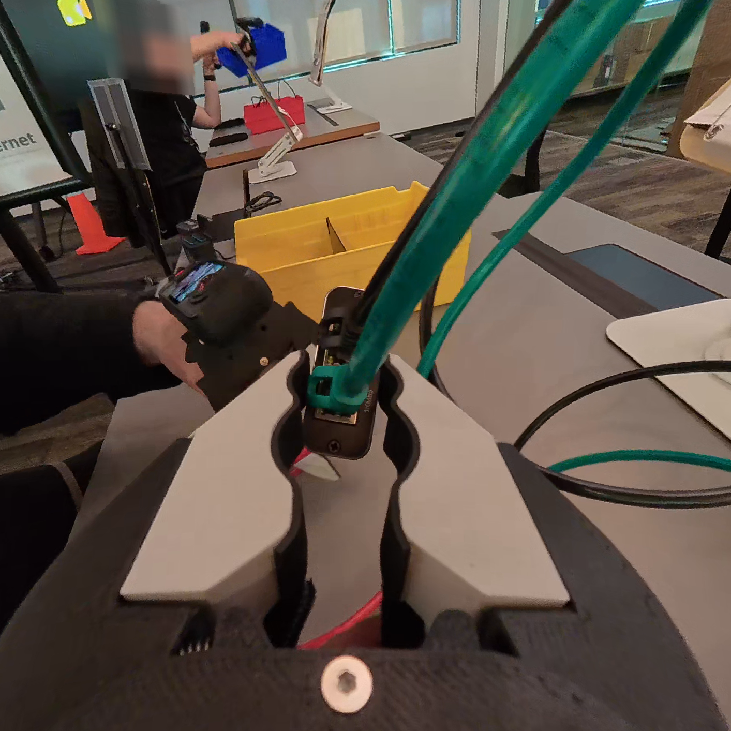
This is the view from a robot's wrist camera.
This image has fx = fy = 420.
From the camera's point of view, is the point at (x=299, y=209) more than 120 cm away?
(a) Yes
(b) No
(b)

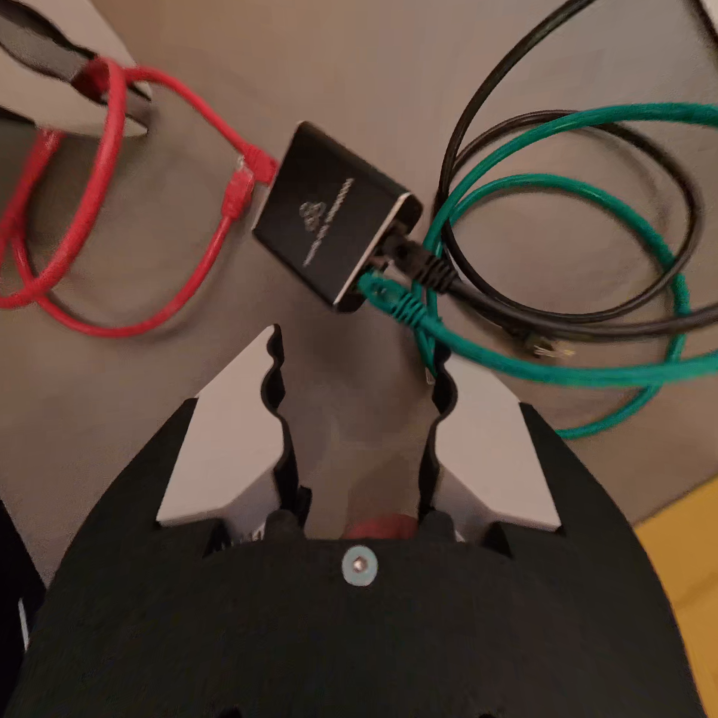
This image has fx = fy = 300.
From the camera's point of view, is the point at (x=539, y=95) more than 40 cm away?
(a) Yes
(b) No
(b)

